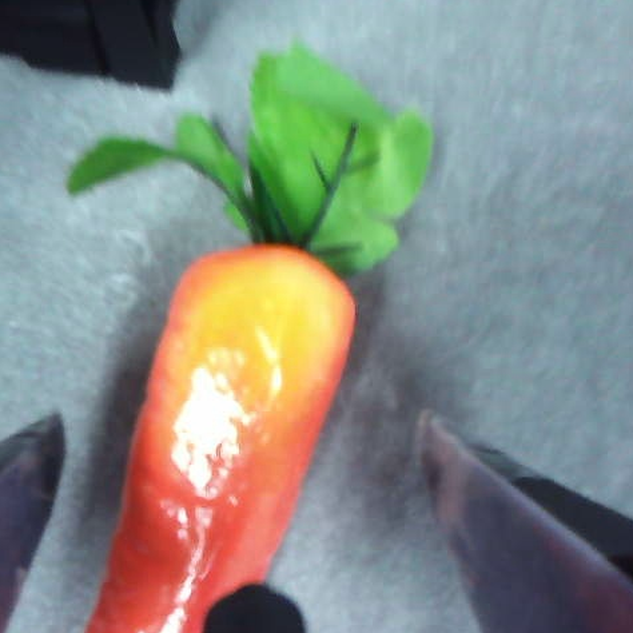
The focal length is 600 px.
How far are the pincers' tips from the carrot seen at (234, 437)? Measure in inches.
about 0.7 in
